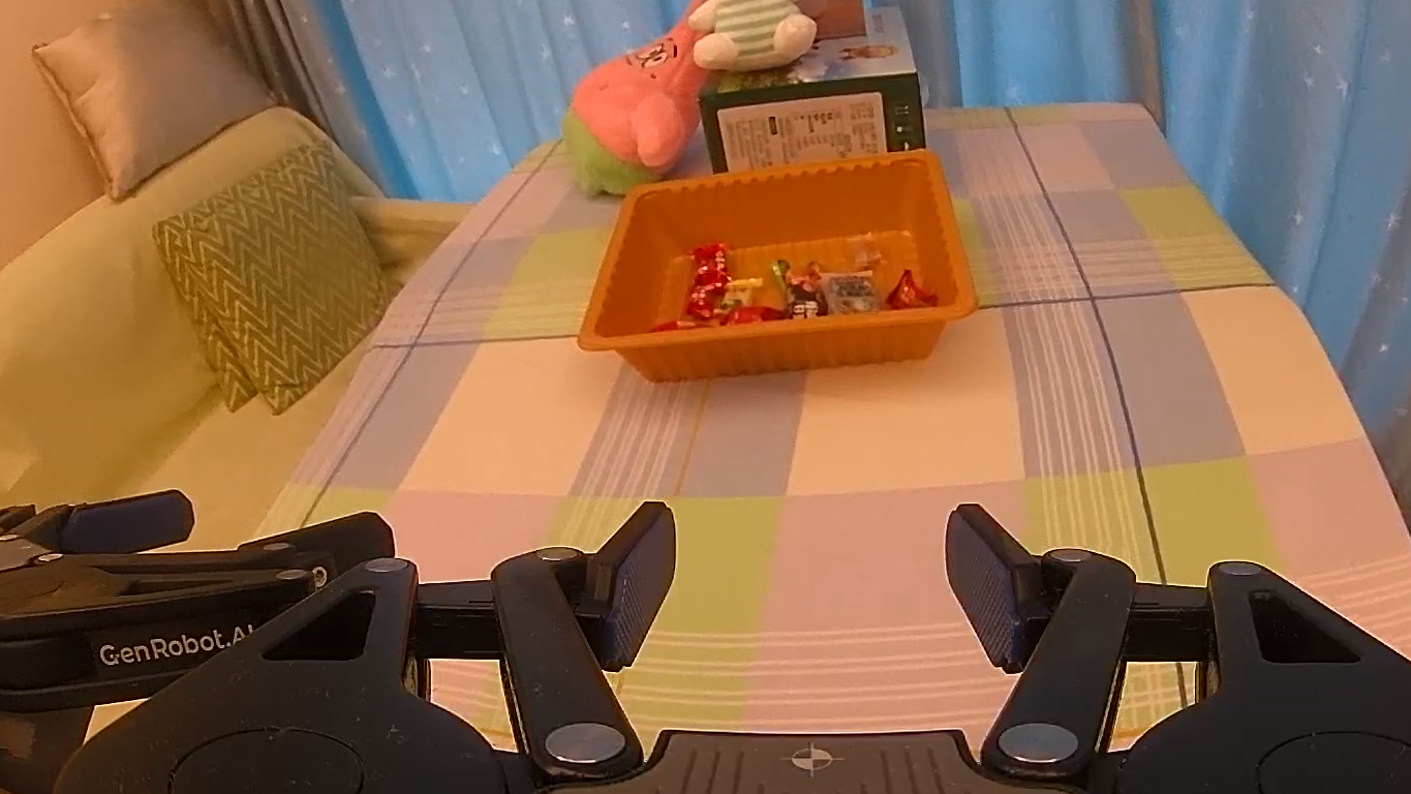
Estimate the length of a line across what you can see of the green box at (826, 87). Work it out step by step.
True span ≈ 19.7 cm
Endpoints: (700, 104), (917, 76)
Span in pixels = sqrt((917 - 700)^2 + (104 - 76)^2) = 219 px
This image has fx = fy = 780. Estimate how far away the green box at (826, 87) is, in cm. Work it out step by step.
Depth = focal length * true span / span in pixels = 780 * 19.7 / 219 = 70.2 cm
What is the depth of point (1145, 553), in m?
0.390
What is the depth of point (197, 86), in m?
1.125
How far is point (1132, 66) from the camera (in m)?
0.832
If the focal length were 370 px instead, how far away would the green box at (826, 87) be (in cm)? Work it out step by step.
Depth = focal length * true span / span in pixels = 370 * 19.7 / 219 = 33.3 cm
